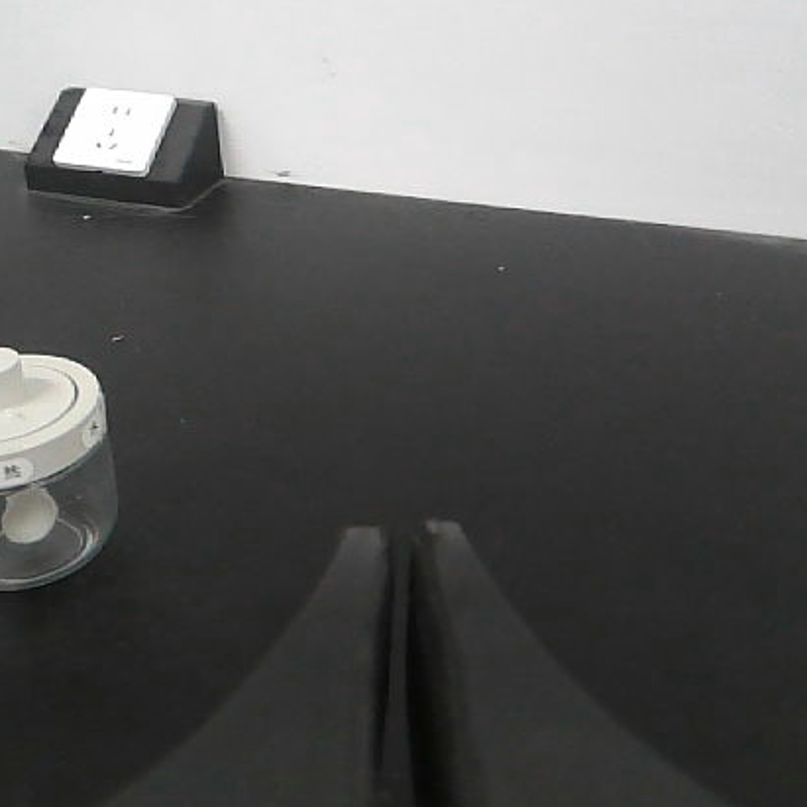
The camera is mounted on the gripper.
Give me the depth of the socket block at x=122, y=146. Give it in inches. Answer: 32.6 inches from the camera.
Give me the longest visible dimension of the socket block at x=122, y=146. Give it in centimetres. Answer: About 15.4 centimetres.
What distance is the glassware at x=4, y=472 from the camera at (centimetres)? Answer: 38.3 centimetres, roughly.
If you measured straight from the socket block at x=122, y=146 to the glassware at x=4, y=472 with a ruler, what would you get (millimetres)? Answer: That's roughly 505 millimetres.
